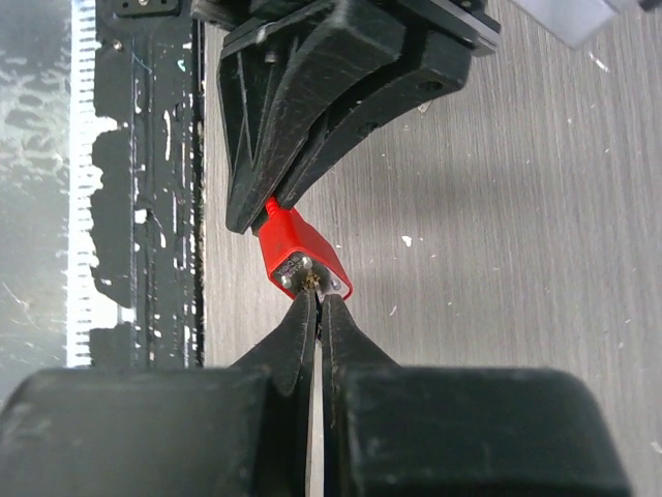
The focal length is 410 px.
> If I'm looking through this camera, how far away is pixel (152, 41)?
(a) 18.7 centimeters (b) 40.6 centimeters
(b) 40.6 centimeters
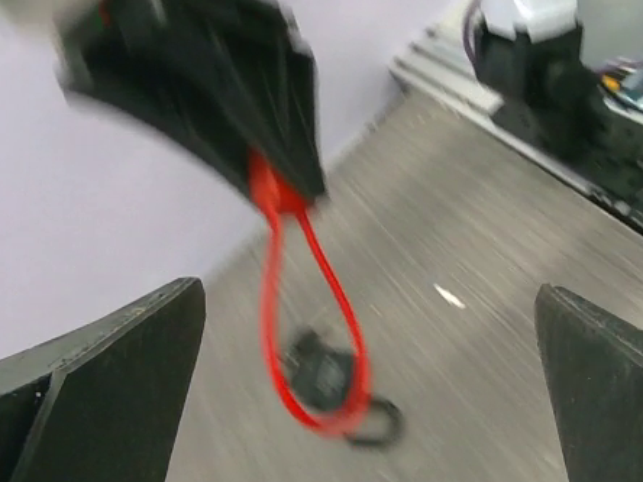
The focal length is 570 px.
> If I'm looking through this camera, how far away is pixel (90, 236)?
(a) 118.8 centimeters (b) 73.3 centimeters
(b) 73.3 centimeters
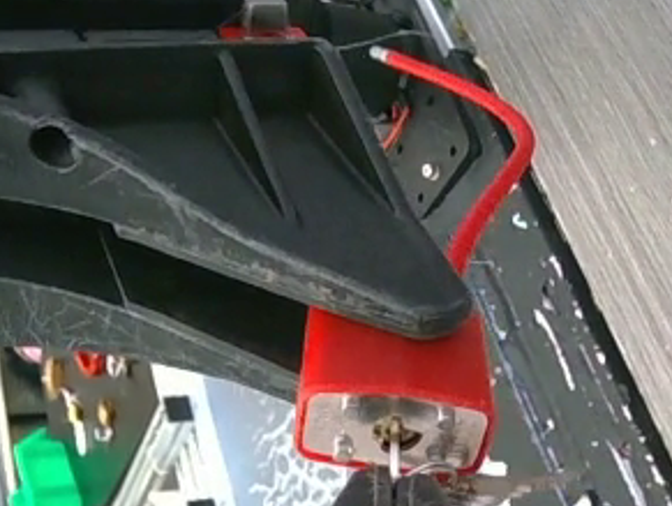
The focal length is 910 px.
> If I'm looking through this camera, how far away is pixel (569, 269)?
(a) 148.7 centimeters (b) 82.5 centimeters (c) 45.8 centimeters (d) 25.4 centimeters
(c) 45.8 centimeters
